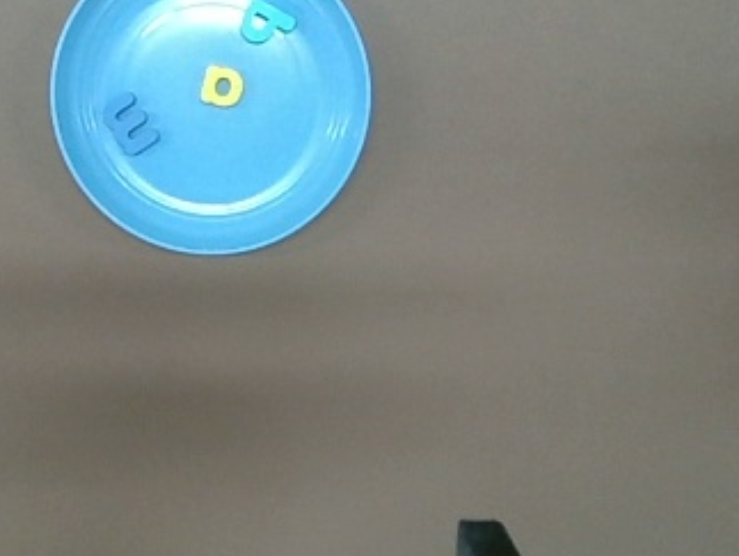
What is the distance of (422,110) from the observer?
0.579m

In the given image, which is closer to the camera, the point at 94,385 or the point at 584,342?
the point at 94,385

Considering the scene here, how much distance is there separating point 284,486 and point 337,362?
0.312 ft

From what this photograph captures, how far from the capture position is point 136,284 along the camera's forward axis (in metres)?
0.573

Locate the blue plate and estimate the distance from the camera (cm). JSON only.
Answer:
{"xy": [202, 184], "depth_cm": 55.7}

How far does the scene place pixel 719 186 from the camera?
62.6 centimetres

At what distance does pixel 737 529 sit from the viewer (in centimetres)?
69.0

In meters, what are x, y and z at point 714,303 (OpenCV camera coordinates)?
(0.234, 0.016, 0.645)

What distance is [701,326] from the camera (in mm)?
648

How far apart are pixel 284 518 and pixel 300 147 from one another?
25.9 cm

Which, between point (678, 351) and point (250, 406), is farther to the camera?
point (678, 351)

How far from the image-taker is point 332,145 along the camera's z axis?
558 mm

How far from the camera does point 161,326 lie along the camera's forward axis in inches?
22.92

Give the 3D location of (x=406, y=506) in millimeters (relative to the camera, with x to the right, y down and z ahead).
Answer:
(23, 159, 642)

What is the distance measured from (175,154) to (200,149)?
0.053 ft

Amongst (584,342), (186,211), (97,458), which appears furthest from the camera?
(584,342)

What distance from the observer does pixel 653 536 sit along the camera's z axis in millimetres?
679

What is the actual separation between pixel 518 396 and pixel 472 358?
44 millimetres
